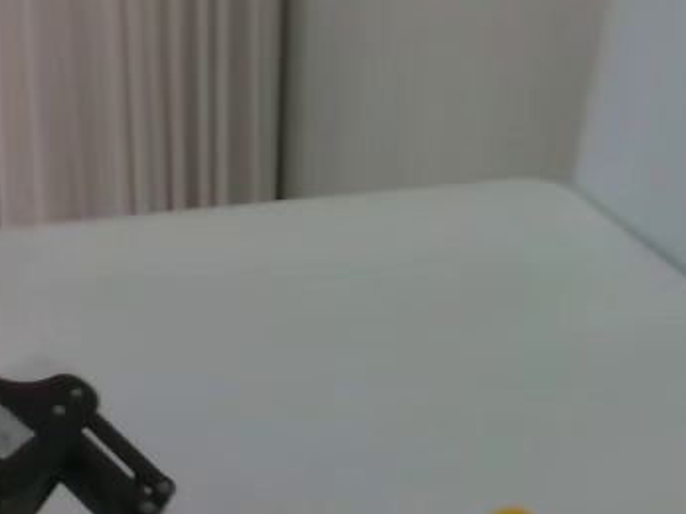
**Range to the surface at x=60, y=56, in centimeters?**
123.8 cm

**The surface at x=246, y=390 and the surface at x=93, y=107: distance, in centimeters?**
81.2 cm

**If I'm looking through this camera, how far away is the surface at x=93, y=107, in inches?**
50.3 in

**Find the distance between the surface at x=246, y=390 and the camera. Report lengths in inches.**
20.7 in

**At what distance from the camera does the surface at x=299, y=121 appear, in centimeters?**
131.2 cm

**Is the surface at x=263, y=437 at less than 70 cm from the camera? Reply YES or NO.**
YES

